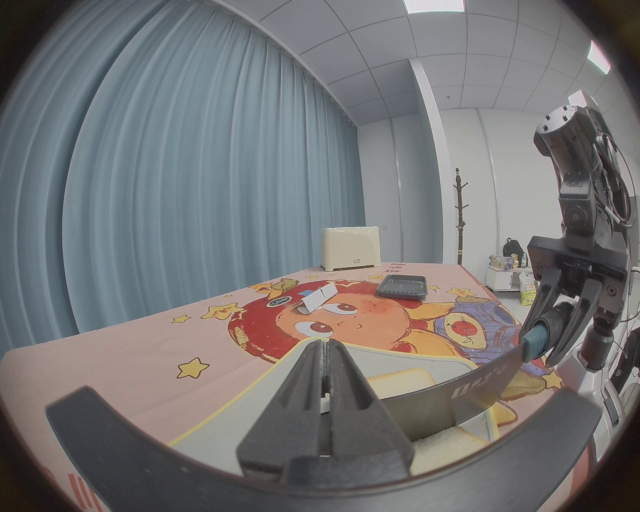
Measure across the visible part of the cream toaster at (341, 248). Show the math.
Real span: about 23.1 cm
Edges: (321, 249), (379, 247)
Apparent span = sqrt((379 - 321)^2 + (249 - 247)^2) = 58 px
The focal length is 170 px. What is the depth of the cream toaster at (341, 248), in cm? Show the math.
Depth = focal length * real span / apparent span = 170 * 23.1 / 58 = 67.7 cm
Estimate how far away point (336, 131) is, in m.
2.041
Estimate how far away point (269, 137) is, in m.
1.121
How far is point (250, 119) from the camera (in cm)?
96.6
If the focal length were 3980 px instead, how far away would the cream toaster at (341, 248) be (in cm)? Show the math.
Depth = focal length * real span / apparent span = 3980 * 23.1 / 58 = 1585.1 cm
